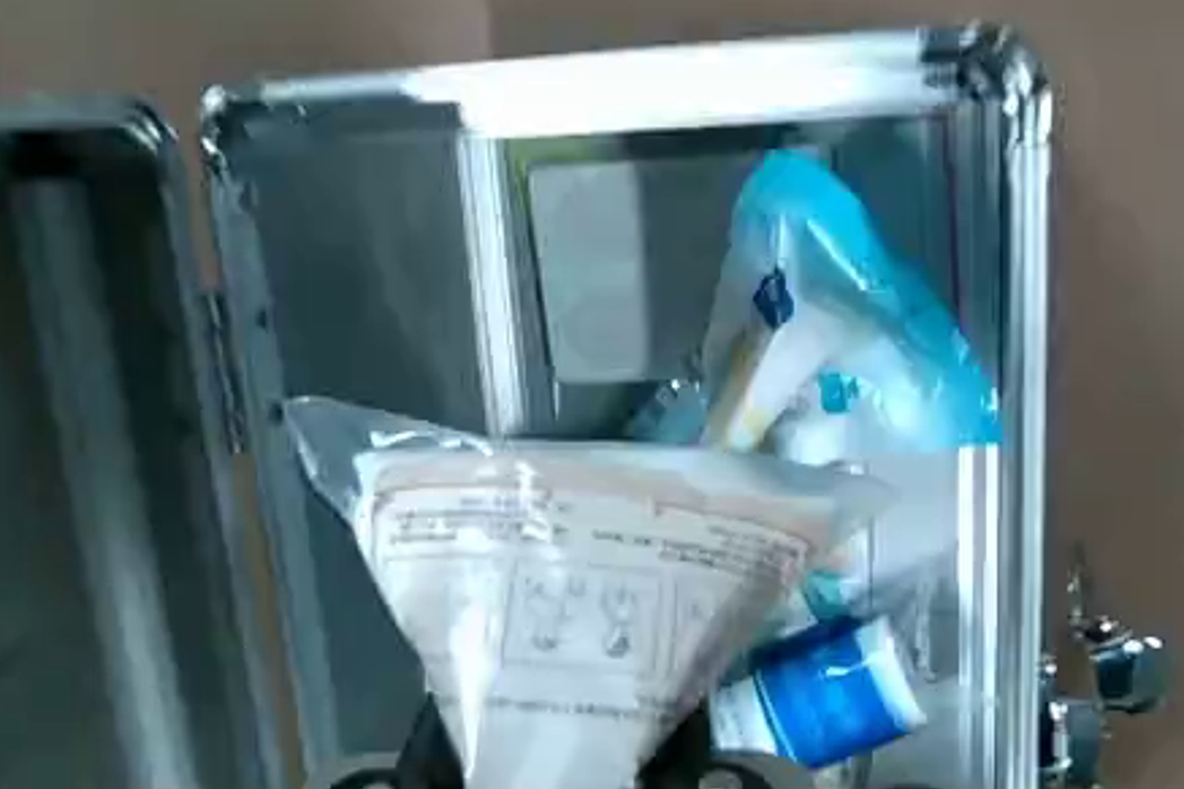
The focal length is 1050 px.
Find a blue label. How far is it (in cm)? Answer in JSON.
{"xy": [825, 700], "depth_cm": 28.8}
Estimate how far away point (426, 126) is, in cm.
20.4
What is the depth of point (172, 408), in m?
0.220
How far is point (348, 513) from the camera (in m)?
0.154
